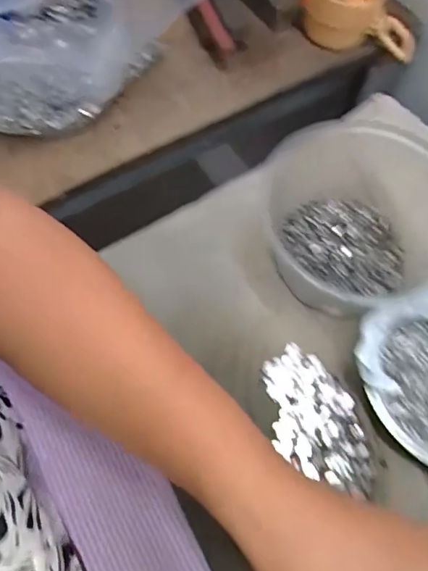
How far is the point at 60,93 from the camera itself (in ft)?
1.117

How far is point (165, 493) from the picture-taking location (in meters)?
0.292

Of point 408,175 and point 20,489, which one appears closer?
point 20,489

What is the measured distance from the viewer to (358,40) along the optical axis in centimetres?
39.2

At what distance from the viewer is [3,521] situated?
191 millimetres

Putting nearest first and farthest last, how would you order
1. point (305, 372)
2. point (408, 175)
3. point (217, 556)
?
point (217, 556), point (305, 372), point (408, 175)

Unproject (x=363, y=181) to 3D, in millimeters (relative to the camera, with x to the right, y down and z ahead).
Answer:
(122, -84, 361)

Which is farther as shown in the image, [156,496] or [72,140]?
[72,140]

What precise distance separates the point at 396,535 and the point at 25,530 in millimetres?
156

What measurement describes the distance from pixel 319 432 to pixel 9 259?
217 millimetres

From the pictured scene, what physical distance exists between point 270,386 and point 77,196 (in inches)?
8.53

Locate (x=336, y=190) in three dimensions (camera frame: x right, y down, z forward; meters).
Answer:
(0.102, -0.079, 0.372)

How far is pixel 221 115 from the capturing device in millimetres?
380

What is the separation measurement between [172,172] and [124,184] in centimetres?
7.1

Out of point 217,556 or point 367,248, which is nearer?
point 217,556

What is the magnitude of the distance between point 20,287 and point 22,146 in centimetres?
21.3

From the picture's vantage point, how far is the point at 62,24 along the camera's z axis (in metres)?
0.370

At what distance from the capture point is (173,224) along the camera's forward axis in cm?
37.5

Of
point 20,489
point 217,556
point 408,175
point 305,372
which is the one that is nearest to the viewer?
point 20,489

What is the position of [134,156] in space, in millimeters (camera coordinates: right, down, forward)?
(-65, -105, 361)

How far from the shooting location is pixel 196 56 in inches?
15.67

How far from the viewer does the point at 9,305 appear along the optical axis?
20.3cm

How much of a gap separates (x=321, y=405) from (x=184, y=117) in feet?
0.857
